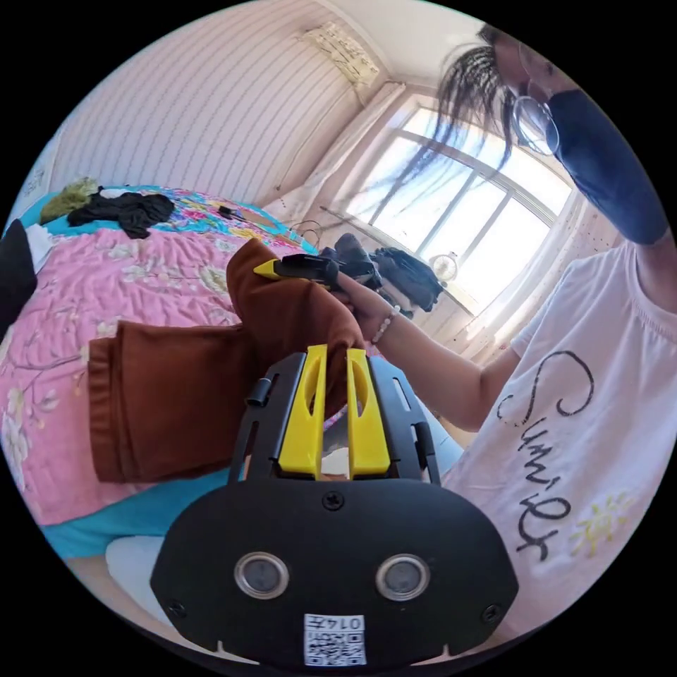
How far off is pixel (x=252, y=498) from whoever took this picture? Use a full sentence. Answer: Measured from the camera, pixel (x=252, y=498) is 0.04 m away.
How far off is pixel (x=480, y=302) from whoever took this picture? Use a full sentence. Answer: Measured from the camera, pixel (x=480, y=302) is 1.40 m away.
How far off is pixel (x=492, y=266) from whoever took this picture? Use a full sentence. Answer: Measured from the camera, pixel (x=492, y=266) is 1.32 m away.
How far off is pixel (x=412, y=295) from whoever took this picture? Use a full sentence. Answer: Measured from the camera, pixel (x=412, y=295) is 0.71 m away.
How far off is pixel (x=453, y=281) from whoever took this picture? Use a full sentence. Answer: Measured from the camera, pixel (x=453, y=281) is 1.48 m away.
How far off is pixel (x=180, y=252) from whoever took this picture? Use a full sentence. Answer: Measured from the camera, pixel (x=180, y=252) is 0.47 m away.
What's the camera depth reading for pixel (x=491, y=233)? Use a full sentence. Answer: The z-distance from the camera to pixel (x=491, y=233) is 1.27 m.
